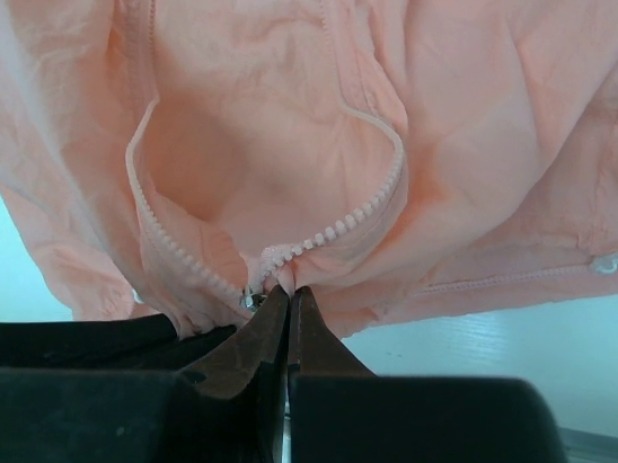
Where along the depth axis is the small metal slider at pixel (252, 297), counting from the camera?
5.6 inches
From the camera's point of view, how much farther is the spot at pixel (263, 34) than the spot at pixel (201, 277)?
5.0 inches
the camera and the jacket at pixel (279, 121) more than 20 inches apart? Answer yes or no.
No
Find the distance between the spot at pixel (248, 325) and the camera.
4.2 inches
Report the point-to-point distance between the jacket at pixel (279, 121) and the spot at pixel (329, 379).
10.6 inches
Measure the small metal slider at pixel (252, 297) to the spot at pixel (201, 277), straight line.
0.7 inches
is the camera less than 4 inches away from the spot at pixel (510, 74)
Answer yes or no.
No
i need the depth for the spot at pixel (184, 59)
11.1 inches
